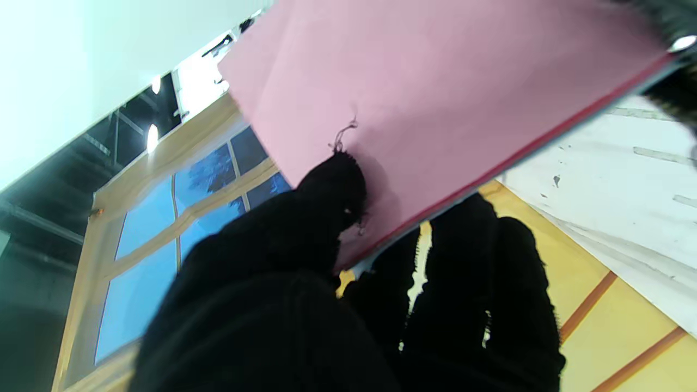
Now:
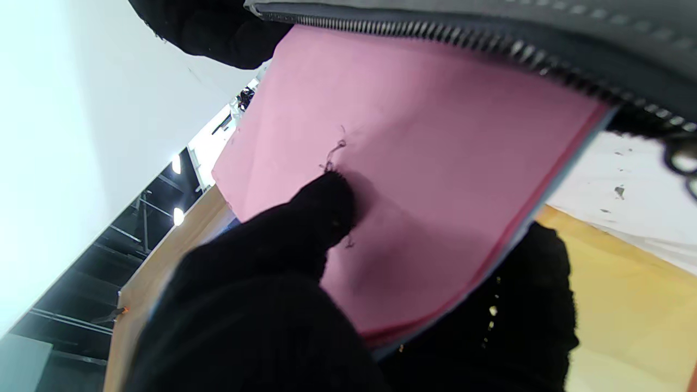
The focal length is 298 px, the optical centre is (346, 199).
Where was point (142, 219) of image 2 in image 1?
[114, 133]
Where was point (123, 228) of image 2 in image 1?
[96, 138]
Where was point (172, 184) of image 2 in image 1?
[151, 104]
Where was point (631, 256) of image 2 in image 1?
[553, 235]
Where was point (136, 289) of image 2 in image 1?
[113, 194]
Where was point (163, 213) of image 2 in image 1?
[135, 131]
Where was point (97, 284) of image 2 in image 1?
[63, 188]
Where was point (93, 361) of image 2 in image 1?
[51, 260]
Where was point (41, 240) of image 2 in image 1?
[19, 127]
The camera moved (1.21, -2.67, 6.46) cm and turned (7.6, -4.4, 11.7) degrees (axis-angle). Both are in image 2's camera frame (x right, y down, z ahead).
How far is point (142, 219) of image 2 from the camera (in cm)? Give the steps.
In image 1: (114, 133)
Lens distortion: small
Corrected for the turn = (114, 133) rotated by (-7.6, 4.4, -11.7) degrees = (147, 218)
Parallax in x = 147 - 142 = 5 px, too small to triangulate
Depth by eye ~ 365.8 cm
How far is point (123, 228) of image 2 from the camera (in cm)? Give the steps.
In image 1: (96, 138)
Lens distortion: small
Corrected for the turn = (96, 138) rotated by (-7.6, 4.4, -11.7) degrees = (131, 226)
Parallax in x = 131 - 123 = 8 px, too small to triangulate
Depth by eye ~ 320.5 cm
